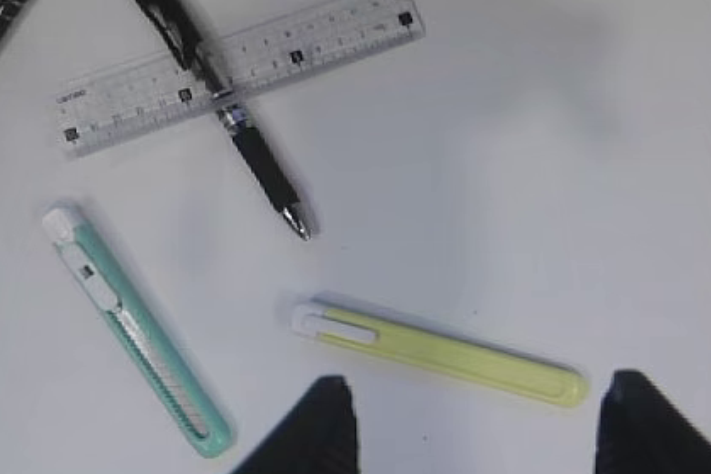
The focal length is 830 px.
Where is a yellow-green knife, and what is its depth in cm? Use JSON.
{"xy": [440, 352], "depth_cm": 35.4}
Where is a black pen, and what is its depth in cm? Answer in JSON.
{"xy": [219, 90], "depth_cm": 36.0}
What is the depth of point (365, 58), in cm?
36.5
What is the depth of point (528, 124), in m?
0.360
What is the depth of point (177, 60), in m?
0.361
